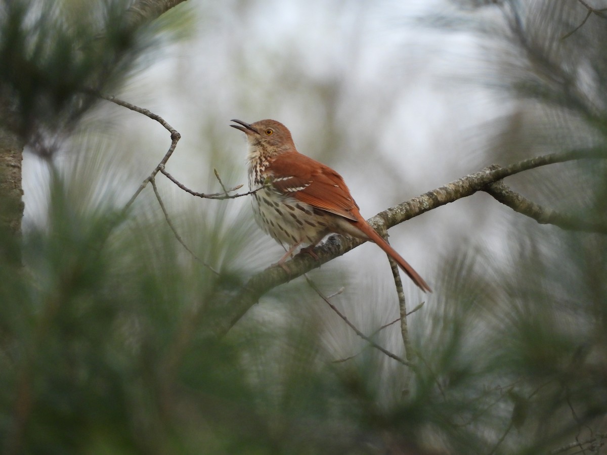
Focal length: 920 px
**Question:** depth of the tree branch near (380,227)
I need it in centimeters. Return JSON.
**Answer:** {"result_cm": 86.7}

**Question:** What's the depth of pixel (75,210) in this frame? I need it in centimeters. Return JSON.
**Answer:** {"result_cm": 47.2}

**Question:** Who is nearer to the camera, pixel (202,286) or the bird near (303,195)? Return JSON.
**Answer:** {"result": "pixel (202,286)"}

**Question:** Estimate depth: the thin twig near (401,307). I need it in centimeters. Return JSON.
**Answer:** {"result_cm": 73.4}

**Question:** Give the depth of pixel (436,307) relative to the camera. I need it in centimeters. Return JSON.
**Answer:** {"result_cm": 55.4}

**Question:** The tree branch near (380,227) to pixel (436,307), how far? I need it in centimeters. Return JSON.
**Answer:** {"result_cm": 31.7}

